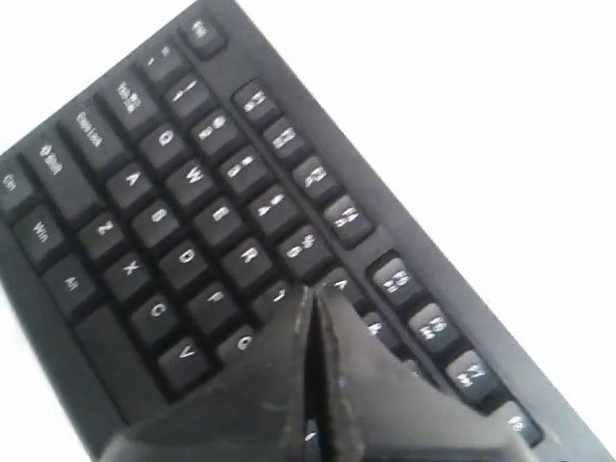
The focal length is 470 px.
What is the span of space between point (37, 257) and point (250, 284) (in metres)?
0.085

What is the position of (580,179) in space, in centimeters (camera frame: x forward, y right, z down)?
(19.7, 11.2, -1.3)

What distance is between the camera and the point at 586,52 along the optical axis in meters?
0.207

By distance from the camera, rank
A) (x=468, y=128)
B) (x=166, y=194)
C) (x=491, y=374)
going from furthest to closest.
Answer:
(x=468, y=128) → (x=166, y=194) → (x=491, y=374)

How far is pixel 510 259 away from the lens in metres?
0.191

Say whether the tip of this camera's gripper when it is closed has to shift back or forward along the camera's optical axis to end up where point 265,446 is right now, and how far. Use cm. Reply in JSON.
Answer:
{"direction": "back", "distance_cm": 6.9}

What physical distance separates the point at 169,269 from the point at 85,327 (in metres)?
0.038

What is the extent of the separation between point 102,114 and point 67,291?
0.229 feet

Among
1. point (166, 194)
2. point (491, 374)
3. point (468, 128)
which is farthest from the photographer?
point (468, 128)

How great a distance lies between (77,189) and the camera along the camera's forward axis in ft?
0.607

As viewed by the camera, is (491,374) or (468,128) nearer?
(491,374)

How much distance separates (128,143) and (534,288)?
16.9 cm

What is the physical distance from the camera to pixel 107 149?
186 millimetres

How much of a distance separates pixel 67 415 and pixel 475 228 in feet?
0.568

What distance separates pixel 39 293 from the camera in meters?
0.185

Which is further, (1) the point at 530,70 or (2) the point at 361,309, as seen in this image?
(1) the point at 530,70

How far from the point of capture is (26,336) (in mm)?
187

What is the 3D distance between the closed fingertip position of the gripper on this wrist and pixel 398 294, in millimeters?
53

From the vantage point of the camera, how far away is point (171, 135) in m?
0.183

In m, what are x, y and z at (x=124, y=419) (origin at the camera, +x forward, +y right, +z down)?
(0.171, -0.065, 0.074)

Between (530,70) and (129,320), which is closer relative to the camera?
(129,320)

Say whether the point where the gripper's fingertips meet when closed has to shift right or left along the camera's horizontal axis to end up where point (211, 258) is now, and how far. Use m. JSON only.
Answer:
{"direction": "left", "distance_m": 0.037}

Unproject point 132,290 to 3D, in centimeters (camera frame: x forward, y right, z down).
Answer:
(17.6, -6.4, 2.9)

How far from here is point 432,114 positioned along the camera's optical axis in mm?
205

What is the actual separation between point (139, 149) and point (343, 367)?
13.8cm

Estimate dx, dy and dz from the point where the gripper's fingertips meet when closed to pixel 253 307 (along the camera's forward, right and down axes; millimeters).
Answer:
(48, -21, 0)

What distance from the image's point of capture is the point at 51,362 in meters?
0.181
